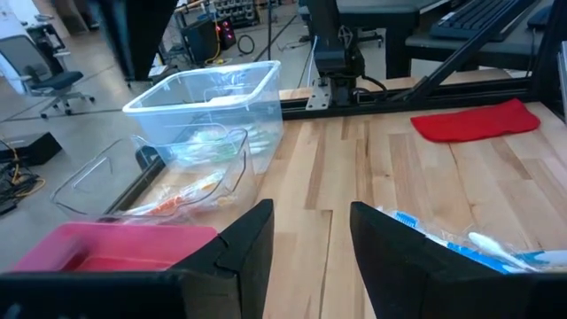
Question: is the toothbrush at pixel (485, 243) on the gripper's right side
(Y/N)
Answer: Y

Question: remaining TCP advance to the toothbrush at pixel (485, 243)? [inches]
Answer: 6.1 inches

